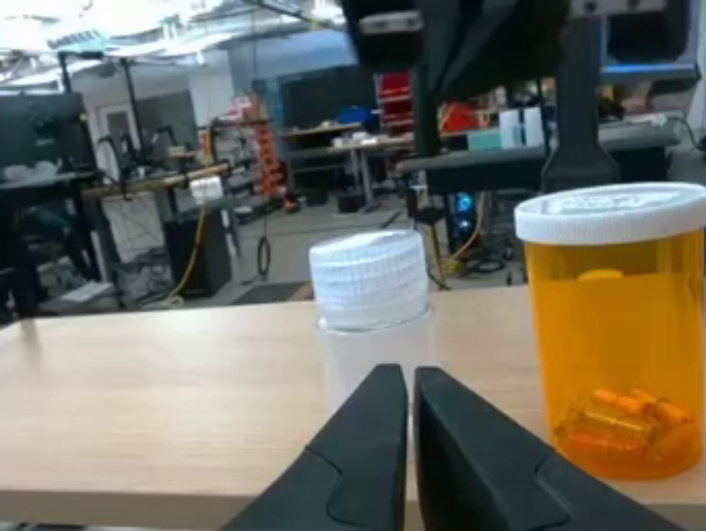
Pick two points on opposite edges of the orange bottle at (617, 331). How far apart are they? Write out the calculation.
Physical size ≈ 4.0 cm
Edges: (535, 331), (704, 331)
Size in the image = 704 - 535 = 169 px
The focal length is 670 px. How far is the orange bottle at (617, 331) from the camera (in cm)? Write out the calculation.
Distance = focal length · physical size / size in the image = 670 · 4.0 / 169 = 15.9 cm
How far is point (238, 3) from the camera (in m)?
4.658
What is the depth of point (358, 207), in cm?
531.8
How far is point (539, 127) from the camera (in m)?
1.109
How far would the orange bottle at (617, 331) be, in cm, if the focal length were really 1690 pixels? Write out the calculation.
Distance = focal length · physical size / size in the image = 1690 · 4.0 / 169 = 40.0 cm
